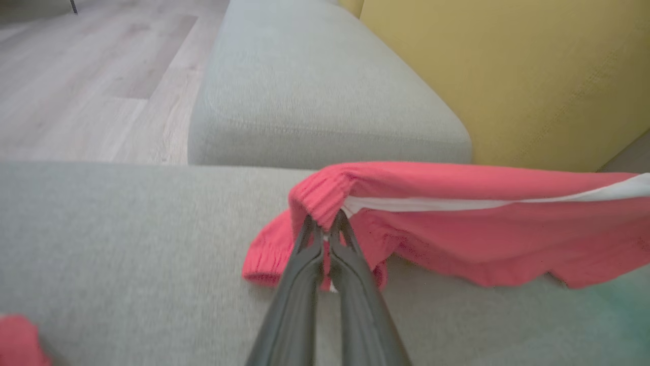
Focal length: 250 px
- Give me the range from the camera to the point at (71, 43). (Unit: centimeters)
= 107.2
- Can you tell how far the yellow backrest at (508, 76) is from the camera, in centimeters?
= 49.7
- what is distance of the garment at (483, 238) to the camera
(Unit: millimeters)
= 155
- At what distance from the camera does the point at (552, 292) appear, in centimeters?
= 21.1
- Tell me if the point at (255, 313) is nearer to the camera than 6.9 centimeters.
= no
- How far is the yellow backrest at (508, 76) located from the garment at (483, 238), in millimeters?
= 516
